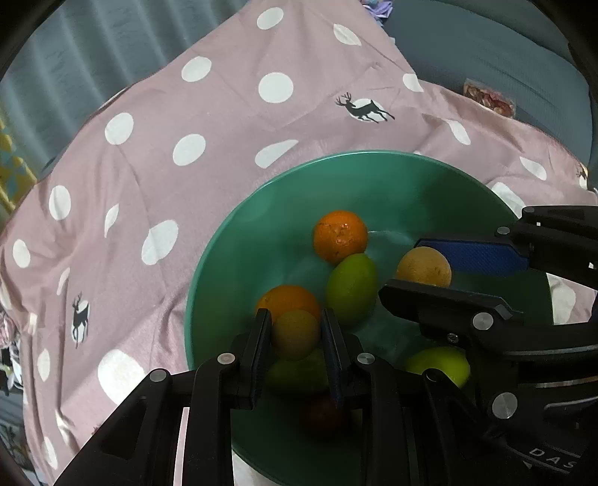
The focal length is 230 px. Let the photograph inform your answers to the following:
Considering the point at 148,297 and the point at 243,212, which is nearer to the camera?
the point at 243,212

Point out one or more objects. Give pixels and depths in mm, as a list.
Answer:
- dull yellow-orange round fruit (294, 335): 105 mm
- pink polka-dot cloth (150, 123): 329 mm
- green bowl (231, 238): 146 mm
- orange (289, 300): 144 mm

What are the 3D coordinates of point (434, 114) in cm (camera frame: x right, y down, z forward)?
(27.1, -27.9, 33.5)

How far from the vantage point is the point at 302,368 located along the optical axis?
126 mm

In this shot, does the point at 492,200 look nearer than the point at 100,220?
Yes

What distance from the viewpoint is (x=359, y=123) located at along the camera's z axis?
32.7 centimetres

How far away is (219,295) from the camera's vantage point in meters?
0.135

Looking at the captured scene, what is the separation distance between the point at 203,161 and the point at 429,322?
0.380 meters

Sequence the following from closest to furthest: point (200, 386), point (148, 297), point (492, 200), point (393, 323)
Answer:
1. point (200, 386)
2. point (492, 200)
3. point (393, 323)
4. point (148, 297)

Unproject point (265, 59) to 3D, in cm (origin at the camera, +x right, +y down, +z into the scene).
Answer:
(-6.4, -38.7, 32.9)

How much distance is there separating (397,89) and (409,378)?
1.591ft

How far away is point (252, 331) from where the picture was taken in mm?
96

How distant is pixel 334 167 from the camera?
0.522ft

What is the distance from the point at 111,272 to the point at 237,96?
37.6 cm

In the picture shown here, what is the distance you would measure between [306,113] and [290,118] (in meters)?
0.032

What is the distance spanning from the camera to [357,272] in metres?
0.150

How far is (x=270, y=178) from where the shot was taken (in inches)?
10.18

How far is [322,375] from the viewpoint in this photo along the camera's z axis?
0.409 feet
